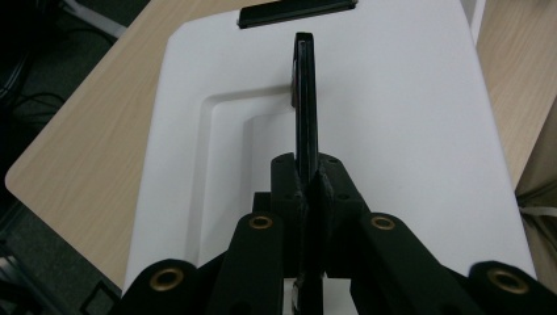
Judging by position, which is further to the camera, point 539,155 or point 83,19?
point 83,19

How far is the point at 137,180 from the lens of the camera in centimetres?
39.7

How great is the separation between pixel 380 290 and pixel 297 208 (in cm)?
2.8

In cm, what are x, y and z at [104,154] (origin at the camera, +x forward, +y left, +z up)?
(42.3, 26.0, 0.5)

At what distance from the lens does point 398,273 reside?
0.055 metres

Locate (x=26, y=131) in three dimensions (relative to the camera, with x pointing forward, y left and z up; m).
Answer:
(1.343, 1.196, 0.123)

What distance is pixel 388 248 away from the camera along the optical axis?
0.206ft

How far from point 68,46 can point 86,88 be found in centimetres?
138.2

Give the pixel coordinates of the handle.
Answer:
(305, 99)

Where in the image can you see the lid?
(407,131)

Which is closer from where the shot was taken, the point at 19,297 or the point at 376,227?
the point at 376,227

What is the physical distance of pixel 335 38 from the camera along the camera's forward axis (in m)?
0.166

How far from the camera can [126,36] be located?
48.7 cm

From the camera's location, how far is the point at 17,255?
121.3 cm

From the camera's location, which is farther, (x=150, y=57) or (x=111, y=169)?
(x=150, y=57)

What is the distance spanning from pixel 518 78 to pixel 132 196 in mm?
527

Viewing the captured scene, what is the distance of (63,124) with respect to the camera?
456 millimetres

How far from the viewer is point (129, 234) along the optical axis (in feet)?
1.236

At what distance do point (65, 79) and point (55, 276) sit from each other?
94.2cm
